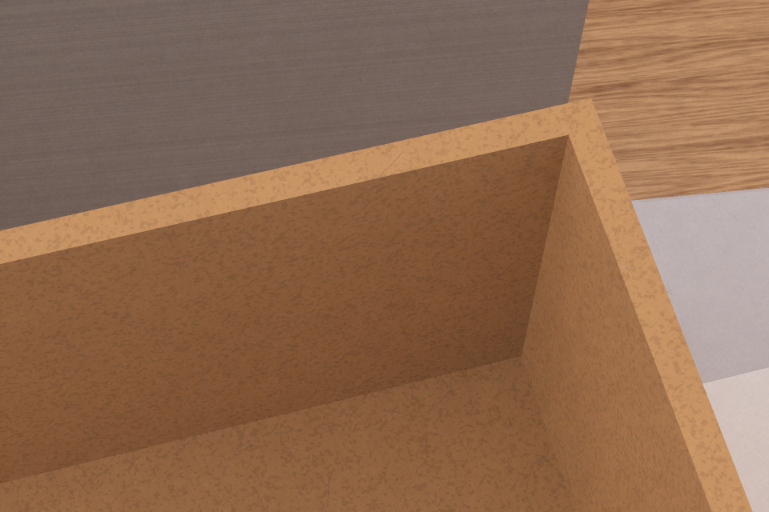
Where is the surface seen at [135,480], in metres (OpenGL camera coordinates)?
(-0.067, -0.060, -0.505)

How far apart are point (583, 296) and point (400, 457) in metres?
0.092

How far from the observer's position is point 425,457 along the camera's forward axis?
510 millimetres

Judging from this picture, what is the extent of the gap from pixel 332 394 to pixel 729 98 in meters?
1.245

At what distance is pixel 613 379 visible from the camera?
1.420 ft

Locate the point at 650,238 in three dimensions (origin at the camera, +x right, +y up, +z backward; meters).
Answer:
(0.077, 0.005, -0.547)

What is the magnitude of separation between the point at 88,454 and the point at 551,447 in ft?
0.410

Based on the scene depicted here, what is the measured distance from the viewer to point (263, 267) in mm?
437

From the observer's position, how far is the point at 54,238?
40.6 centimetres

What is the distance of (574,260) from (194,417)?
0.119 meters

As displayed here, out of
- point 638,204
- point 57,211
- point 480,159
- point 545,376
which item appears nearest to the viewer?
point 480,159

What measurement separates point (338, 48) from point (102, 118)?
0.146 meters

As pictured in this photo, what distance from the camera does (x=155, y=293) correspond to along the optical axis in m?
0.433

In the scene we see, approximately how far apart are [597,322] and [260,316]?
8.3 cm

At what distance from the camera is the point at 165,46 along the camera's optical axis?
1035 millimetres

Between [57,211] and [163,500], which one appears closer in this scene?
[163,500]

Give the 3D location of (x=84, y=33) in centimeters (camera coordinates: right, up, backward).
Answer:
(-16.2, 12.0, -101.6)

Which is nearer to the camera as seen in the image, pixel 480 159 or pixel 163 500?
pixel 480 159

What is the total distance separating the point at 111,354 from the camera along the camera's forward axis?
1.490 feet

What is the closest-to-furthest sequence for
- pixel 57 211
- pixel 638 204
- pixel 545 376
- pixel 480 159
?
pixel 480 159 < pixel 545 376 < pixel 638 204 < pixel 57 211

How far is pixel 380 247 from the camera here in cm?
44.4

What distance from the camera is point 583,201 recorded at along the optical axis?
0.422m
